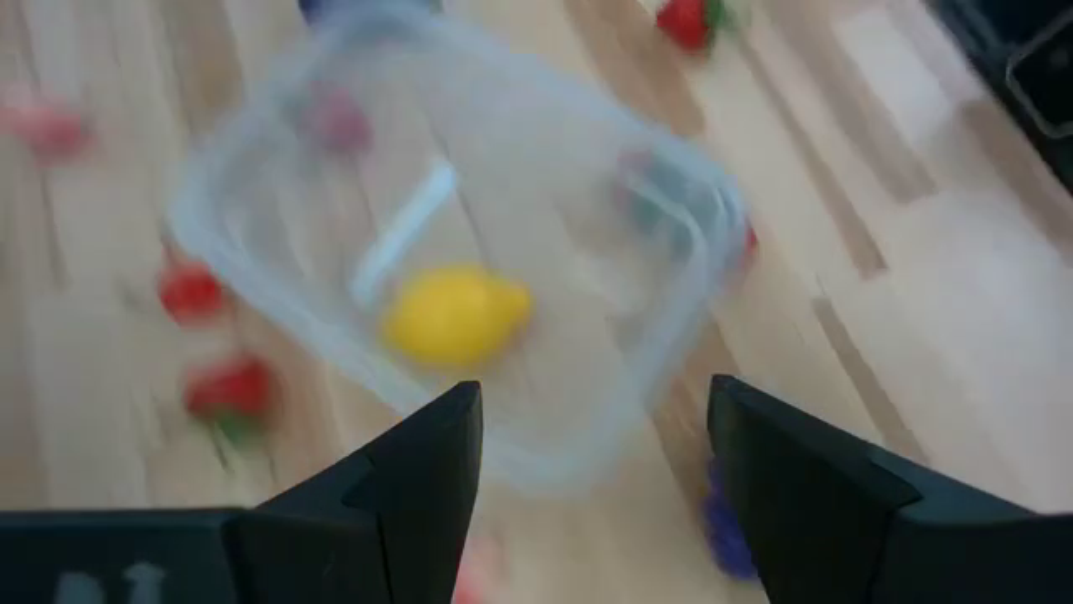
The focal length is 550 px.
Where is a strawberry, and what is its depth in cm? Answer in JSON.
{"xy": [191, 294], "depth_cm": 24.7}
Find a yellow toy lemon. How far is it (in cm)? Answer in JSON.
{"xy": [456, 312], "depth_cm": 21.5}
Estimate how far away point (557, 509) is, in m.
0.23
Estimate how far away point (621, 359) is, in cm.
24.8
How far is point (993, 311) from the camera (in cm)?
24.8
